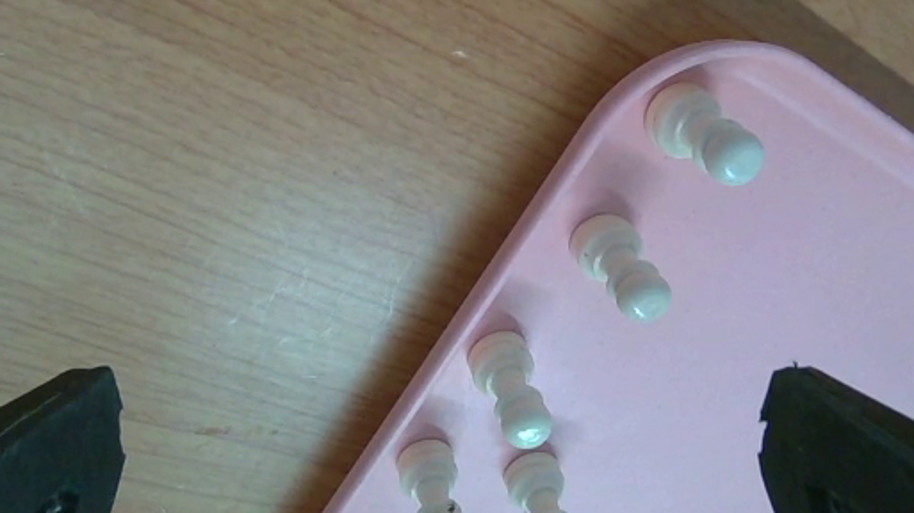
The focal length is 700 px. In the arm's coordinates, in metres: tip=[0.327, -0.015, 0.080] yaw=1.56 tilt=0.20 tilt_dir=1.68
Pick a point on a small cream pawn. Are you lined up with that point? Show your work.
Small cream pawn: pixel (501, 362)
Where the gripper would land: (382, 194)
Error right in the picture: about 0.025 m
Error up in the picture: about -0.042 m
Picture right, in the arm's axes = (cos(yaw), sin(yaw)) = (cos(1.56), sin(1.56)) = (0.011, 1.000)
Picture up, in the arm's axes = (-sin(yaw), cos(yaw)) = (-1.000, 0.011)
Move = error right * picture right + error up * picture up = 0.025 * (0.011, 1.000) + (-0.042) * (-1.000, 0.011) = (0.042, 0.025) m
Goal = tip + move = (0.327, -0.015) + (0.042, 0.025) = (0.369, 0.010) m
Length of the move = sqrt(0.042^2 + 0.025^2) = 0.049 m
Lined up (within 0.02 m)? 0.049 >= 0.02, so no
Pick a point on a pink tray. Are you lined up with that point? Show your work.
Pink tray: pixel (857, 264)
Where the gripper would land: (382, 194)
Error right in the picture: about 0.127 m
Error up in the picture: about -0.032 m
Picture right, in the arm's axes = (cos(yaw), sin(yaw)) = (cos(1.56), sin(1.56)) = (0.011, 1.000)
Picture up, in the arm's axes = (-sin(yaw), cos(yaw)) = (-1.000, 0.011)
Move = error right * picture right + error up * picture up = 0.127 * (0.011, 1.000) + (-0.032) * (-1.000, 0.011) = (0.033, 0.127) m
Goal = tip + move = (0.327, -0.015) + (0.033, 0.127) = (0.360, 0.112) m
Length of the move = sqrt(0.033^2 + 0.127^2) = 0.131 m
Lined up (within 0.02 m)? 0.131 >= 0.02, so no
